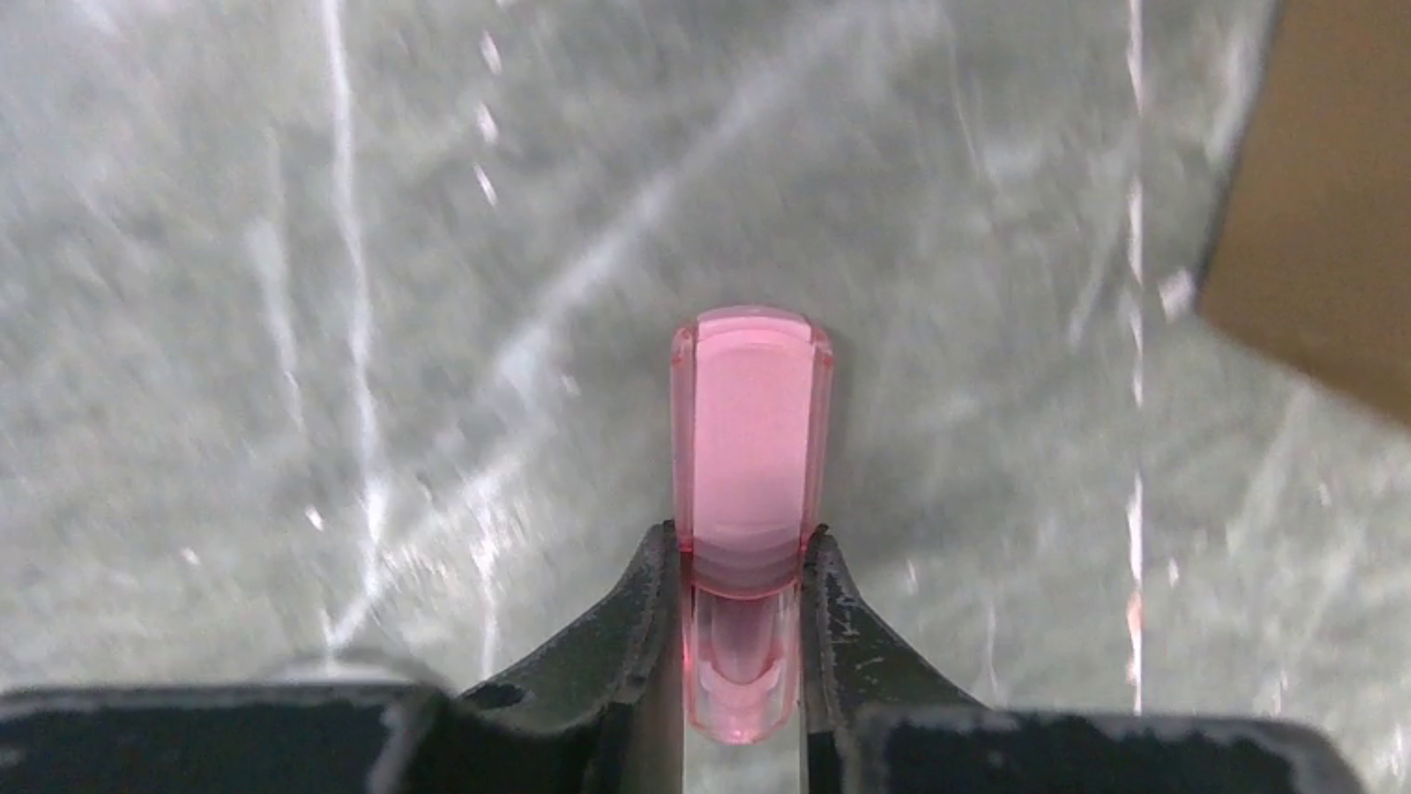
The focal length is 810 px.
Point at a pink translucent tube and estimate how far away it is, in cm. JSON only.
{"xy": [748, 355], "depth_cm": 13.1}
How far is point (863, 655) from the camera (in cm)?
8.9
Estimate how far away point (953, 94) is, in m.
0.134
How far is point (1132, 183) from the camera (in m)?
0.144
